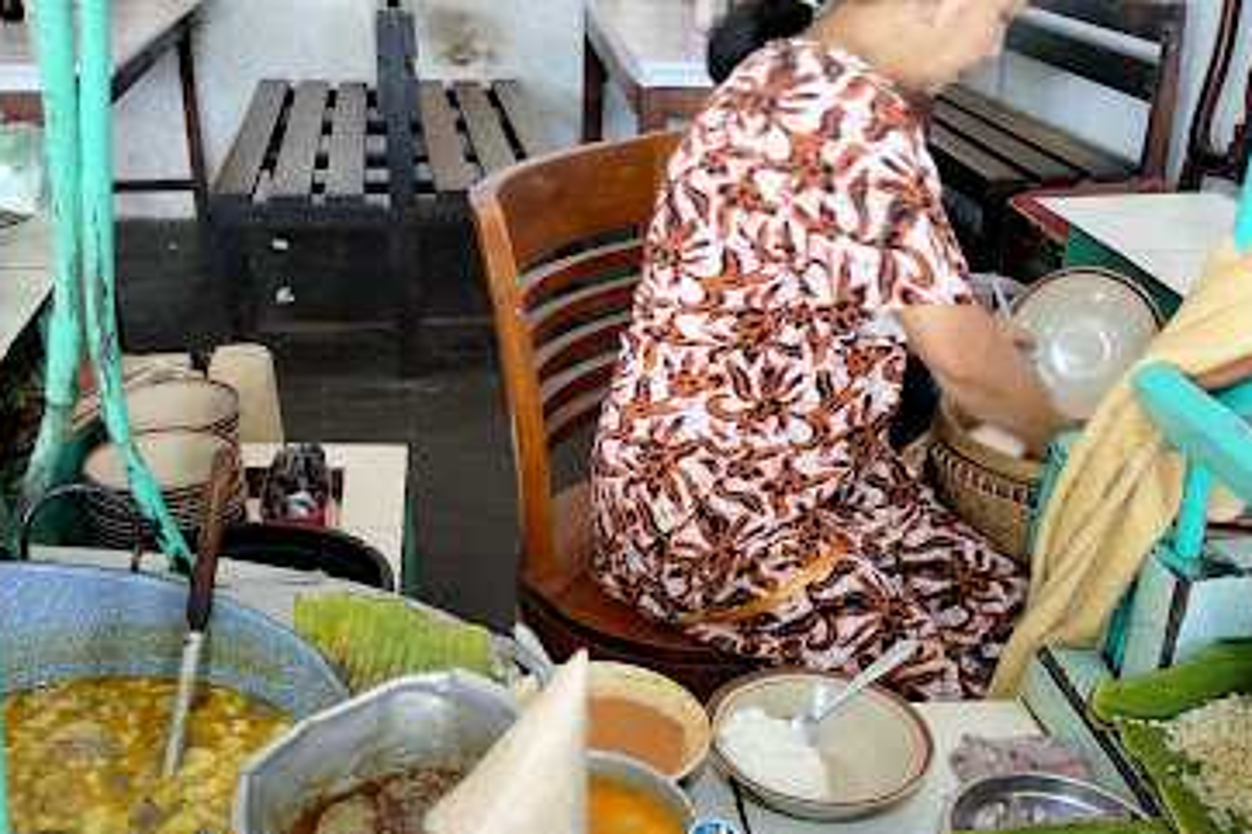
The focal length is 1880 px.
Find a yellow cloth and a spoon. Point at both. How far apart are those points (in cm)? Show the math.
Yellow cloth: at (1139, 461), depth ≈ 152.0 cm
Spoon: at (852, 690), depth ≈ 153.8 cm
Difference across the image ≈ 29.6 cm
Depth difference = 153.8 - 152.0 = 1.8 cm
Total distance = sqrt(difference across the image^2 + depth difference^2) = sqrt(29.6^2 + 1.8^2) = 29.7 cm
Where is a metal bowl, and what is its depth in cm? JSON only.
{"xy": [361, 752], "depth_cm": 137.3}
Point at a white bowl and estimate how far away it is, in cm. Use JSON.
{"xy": [845, 742], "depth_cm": 153.9}
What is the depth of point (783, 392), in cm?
199.0
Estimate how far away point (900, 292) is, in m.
1.871
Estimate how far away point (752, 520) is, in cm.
202.4
